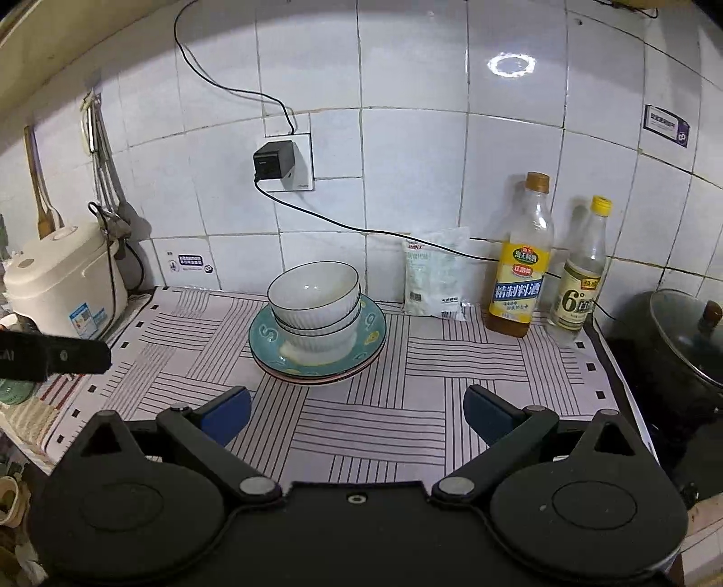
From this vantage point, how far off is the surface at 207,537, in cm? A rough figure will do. 4
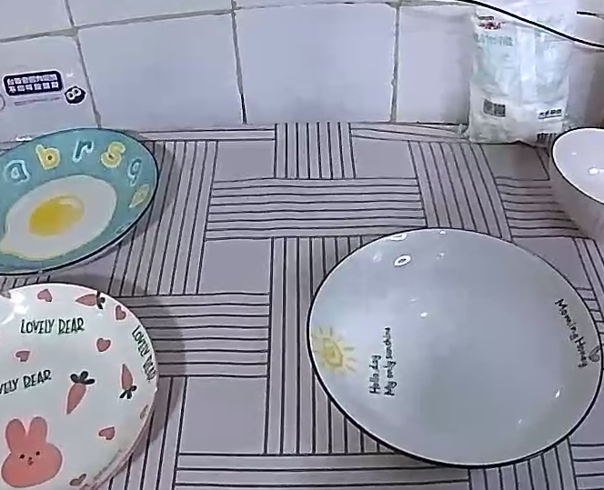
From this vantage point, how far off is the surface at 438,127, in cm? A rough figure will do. 67
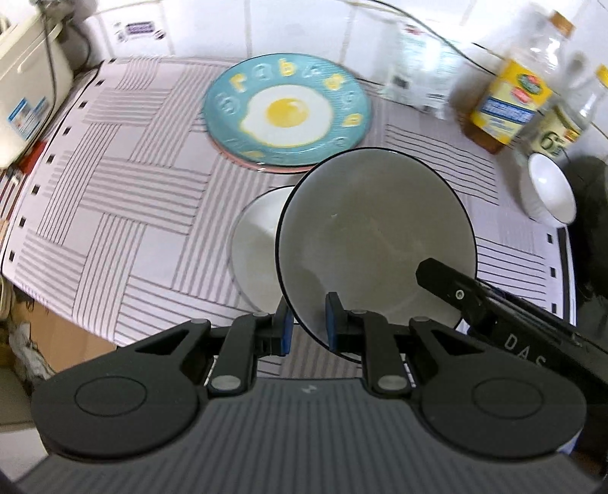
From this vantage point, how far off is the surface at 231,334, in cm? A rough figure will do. 8
